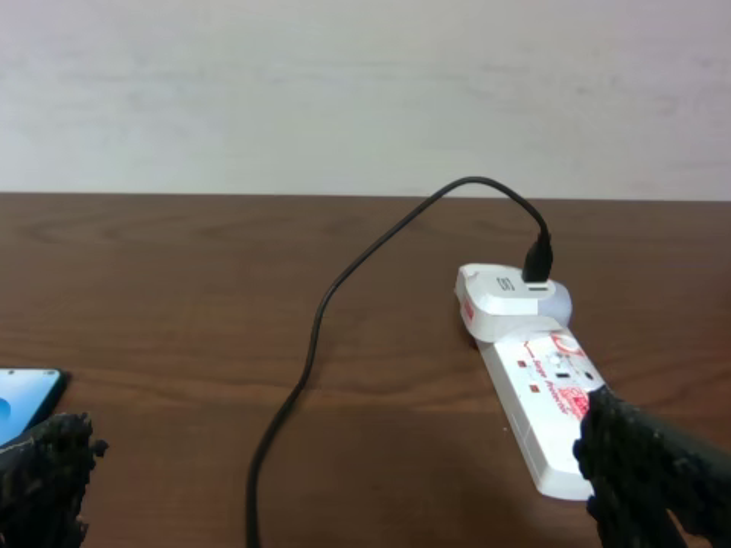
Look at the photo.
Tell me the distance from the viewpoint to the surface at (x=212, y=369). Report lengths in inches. 13.5 in
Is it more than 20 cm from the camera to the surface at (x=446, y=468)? yes
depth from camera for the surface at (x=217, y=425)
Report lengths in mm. 301 mm
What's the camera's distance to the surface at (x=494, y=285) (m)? 0.359 m
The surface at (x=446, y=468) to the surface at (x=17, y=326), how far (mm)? 338 mm
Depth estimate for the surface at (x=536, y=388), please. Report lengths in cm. 31.3 cm
